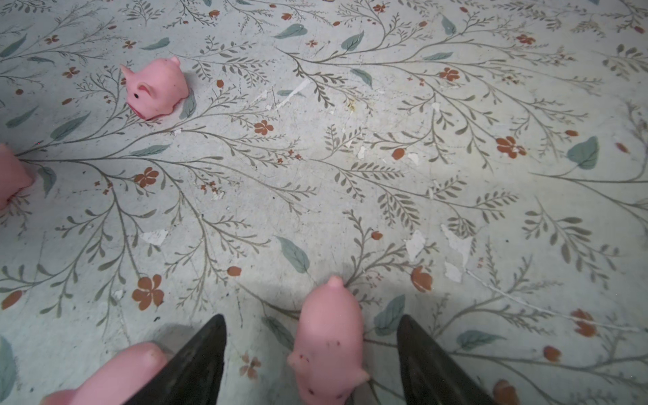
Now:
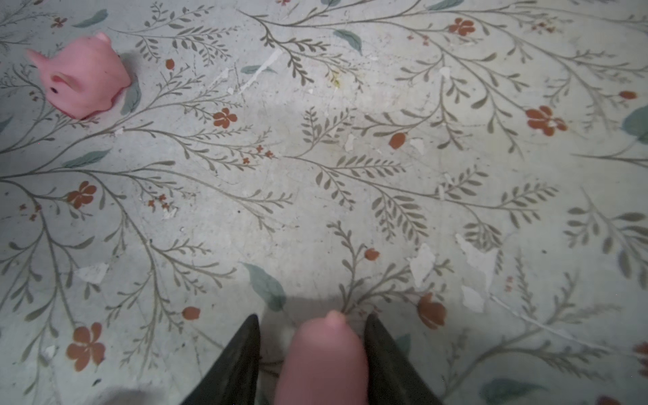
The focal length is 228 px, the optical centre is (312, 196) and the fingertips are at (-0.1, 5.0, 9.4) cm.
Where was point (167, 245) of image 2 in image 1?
[216, 219]
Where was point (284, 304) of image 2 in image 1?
[308, 268]
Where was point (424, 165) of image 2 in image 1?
[418, 173]
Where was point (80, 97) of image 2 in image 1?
[154, 103]
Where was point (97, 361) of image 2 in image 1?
[157, 303]
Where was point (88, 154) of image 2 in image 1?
[152, 147]
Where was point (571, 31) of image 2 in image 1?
[531, 84]
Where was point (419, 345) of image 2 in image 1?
[412, 303]
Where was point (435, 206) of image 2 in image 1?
[426, 203]
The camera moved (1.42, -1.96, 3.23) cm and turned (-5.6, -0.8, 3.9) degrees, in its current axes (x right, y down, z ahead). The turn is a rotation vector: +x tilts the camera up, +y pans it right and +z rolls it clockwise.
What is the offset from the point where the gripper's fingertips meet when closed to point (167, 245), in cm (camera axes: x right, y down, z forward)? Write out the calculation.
In image 1: (216, 219)
Lens distortion: small
Without the rotation = (216, 219) rotated by (5.6, 0.8, -3.9) degrees = (221, 203)
Shift in x = 221 − 167 = 54 px
Pixels from centre = 221 − 312 = -91 px
Depth = (focal length × move right − pixels from centre × move ahead) ÷ shift = (228 × 1.42 − (-91) × 3.23) ÷ 54 = (323.76 − (-293.93)) ÷ 54 = 617.69 ÷ 54 = 11.4 cm
Right of the camera ≈ -7.2 cm
Down from the camera ≈ 2.3 cm
From the fingertips = (right, down, depth) − fingertips = (-7.2, 2.3, 11.4) − (-0.1, 5.0, 9.4) = (-7.1, -2.7, 2.0) cm
Between the fingers? no
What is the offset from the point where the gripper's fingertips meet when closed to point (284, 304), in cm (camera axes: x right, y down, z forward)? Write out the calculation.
In image 1: (308, 268)
Lens distortion: small
Without the rotation = (308, 268) rotated by (5.6, 0.8, -3.9) degrees = (315, 244)
Shift in y = 244 − 304 = -60 px
Pixels from centre = 244 − 196 = 48 px
Depth = (focal length × move down − pixels from centre × move ahead) ÷ shift = (228 × (-1.96) − 48 × 3.23) ÷ (-60) = (-446.88 − 155.04) ÷ (-60) = -601.92 ÷ (-60) = 10.0 cm
Right of the camera ≈ -1.2 cm
Down from the camera ≈ 4.4 cm
From the fingertips = (right, down, depth) − fingertips = (-1.2, 4.4, 10.0) − (-0.1, 5.0, 9.4) = (-1.1, -0.6, 0.6) cm
Between the fingers? maybe
